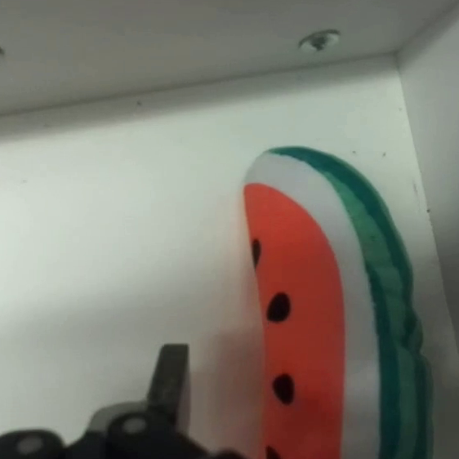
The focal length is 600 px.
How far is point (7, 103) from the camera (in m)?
0.17
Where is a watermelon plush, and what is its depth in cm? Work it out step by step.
Position in the image: (347, 430)
Edges: (264, 328), (417, 317)
Size in the image = √((417 − 264)² + (328 − 317)²) = 153 px
Physical size ≈ 4.2 cm
Distance = focal length × physical size / size in the image = 600 × 4.2 / 153 = 16.5 cm
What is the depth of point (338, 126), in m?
0.21
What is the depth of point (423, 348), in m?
0.22
